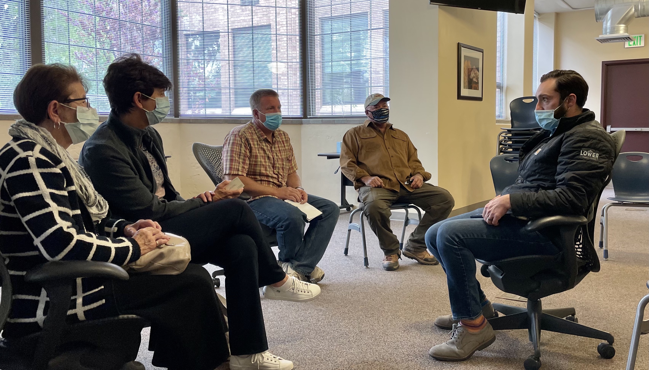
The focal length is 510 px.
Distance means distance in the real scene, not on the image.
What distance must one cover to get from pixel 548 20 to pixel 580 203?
805cm

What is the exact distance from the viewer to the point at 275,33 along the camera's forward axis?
19.5 ft

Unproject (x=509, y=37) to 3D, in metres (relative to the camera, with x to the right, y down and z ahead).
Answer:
(2.47, -1.97, 6.82)

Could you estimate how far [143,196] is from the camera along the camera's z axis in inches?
70.4

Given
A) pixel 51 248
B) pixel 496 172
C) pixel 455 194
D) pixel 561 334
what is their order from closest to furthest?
pixel 51 248 → pixel 561 334 → pixel 496 172 → pixel 455 194

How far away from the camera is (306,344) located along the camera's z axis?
211 centimetres

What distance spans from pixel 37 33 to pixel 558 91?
4.58 meters

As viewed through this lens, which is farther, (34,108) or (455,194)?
(455,194)

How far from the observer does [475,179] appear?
5.52m

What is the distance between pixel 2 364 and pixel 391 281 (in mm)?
2168

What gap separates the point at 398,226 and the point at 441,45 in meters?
1.72

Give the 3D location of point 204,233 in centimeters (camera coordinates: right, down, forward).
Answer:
(-42, 17, 177)

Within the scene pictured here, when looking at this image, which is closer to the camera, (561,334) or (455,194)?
(561,334)

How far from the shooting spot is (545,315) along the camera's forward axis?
2.04m

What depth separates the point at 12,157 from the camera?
1.22m

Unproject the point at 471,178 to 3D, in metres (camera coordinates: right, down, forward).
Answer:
(1.57, -0.07, 5.44)

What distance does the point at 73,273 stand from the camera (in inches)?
45.1

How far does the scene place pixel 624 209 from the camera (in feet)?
18.8

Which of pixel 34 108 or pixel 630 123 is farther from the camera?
pixel 630 123

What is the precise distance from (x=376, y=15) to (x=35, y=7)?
3373mm

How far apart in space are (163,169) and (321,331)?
975 millimetres

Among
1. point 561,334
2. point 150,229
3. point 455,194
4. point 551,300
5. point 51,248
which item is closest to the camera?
point 51,248

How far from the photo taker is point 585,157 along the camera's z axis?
1.81 m
